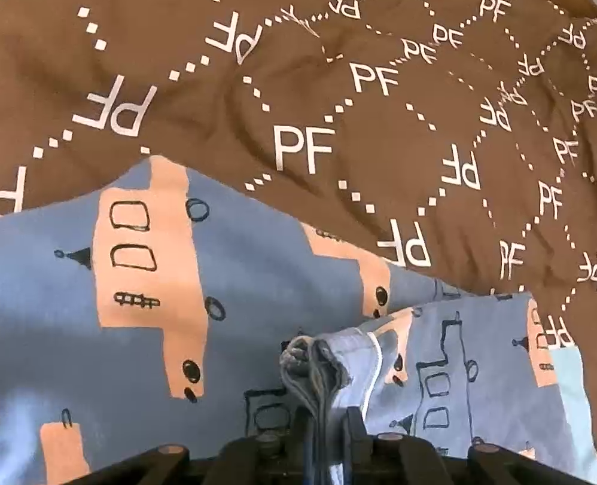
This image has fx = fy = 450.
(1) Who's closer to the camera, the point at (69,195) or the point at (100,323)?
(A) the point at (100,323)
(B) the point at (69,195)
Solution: A
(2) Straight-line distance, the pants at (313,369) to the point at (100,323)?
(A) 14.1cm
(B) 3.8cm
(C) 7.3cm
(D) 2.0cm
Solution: C
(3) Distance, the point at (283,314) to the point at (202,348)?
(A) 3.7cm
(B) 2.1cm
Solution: A
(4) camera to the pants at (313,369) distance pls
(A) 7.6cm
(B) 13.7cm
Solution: B
